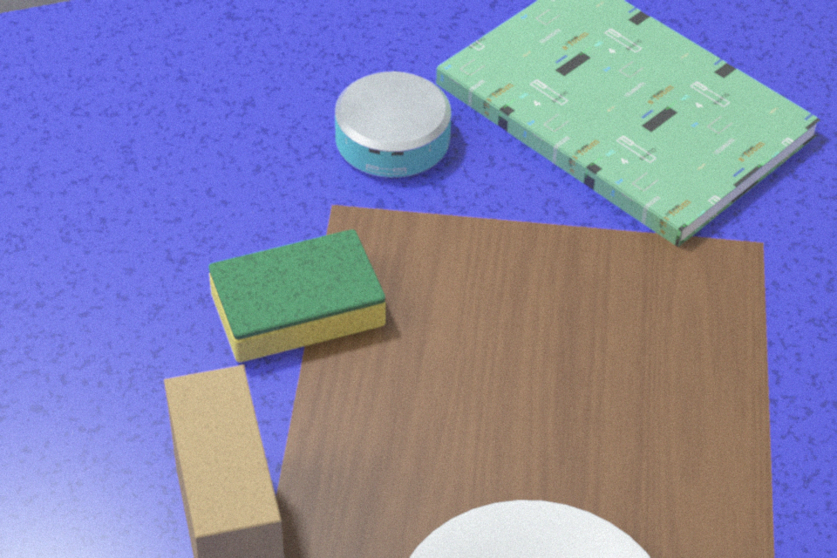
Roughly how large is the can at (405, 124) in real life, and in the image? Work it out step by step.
True span ~ 8.3 cm
Endpoints: (336, 124), (450, 124)
Span in pixels = 450 - 336 = 114 px
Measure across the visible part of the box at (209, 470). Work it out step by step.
True span ~ 5.1 cm
Endpoints: (178, 477), (266, 459)
Span in pixels = sqrt((266 - 178)**2 + (477 - 459)**2) = 90 px
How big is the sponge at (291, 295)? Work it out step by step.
True span ~ 10.8 cm
Endpoints: (219, 314), (375, 275)
Span in pixels = sqrt((375 - 219)**2 + (314 - 275)**2) = 161 px
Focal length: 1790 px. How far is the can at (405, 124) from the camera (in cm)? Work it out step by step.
Distance from the camera = focal length * true span / span in pixels = 1790 * 8.3 / 114 = 130.3 cm
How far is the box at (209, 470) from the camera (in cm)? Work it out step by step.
Distance from the camera = focal length * true span / span in pixels = 1790 * 5.1 / 90 = 101.4 cm
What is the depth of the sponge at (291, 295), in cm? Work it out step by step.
Distance from the camera = focal length * true span / span in pixels = 1790 * 10.8 / 161 = 120.1 cm
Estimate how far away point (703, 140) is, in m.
1.318
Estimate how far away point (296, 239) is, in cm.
126.8
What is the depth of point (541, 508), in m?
1.098
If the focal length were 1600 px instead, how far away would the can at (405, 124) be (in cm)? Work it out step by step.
Distance from the camera = focal length * true span / span in pixels = 1600 * 8.3 / 114 = 116.5 cm
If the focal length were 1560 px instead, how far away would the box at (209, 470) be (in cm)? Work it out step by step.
Distance from the camera = focal length * true span / span in pixels = 1560 * 5.1 / 90 = 88.4 cm
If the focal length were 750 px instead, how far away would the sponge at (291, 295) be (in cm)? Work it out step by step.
Distance from the camera = focal length * true span / span in pixels = 750 * 10.8 / 161 = 50.3 cm
